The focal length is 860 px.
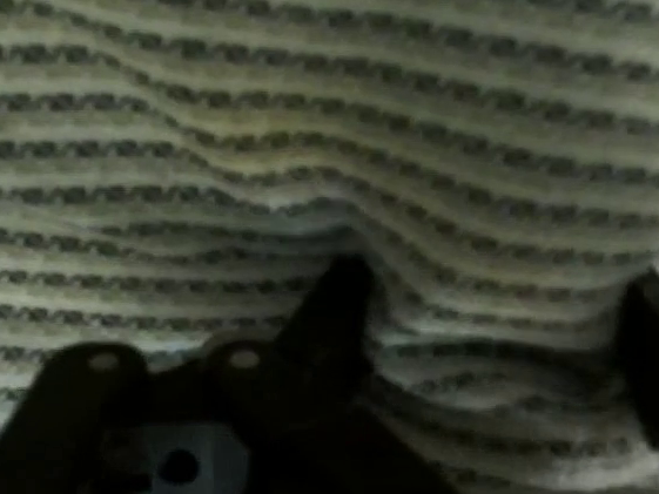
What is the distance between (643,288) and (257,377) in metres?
0.07

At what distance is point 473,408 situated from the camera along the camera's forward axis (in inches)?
5.92

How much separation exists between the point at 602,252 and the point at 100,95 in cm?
8.3

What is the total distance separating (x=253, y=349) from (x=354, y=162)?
0.03 m

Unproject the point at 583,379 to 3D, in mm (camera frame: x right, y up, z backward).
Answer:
(45, -23, -154)

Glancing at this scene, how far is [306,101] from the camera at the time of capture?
13.1cm

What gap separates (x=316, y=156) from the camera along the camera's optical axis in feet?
0.44

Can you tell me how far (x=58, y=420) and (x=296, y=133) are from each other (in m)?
0.06

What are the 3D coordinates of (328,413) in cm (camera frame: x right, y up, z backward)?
(0.0, -2.0, -10.7)

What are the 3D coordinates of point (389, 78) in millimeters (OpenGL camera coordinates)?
(9, 25, -126)

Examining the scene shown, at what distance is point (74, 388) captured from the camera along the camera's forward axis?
11.2 centimetres

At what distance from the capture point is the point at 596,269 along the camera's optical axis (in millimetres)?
139

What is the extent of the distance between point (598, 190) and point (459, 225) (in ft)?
0.07

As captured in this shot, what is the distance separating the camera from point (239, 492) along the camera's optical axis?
0.12 meters

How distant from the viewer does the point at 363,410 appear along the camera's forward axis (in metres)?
0.10

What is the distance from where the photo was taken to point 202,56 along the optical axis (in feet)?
0.42

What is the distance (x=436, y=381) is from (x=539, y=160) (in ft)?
0.15

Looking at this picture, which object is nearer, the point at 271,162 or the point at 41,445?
the point at 41,445

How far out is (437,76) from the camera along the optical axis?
4.88 inches

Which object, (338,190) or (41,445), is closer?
(41,445)
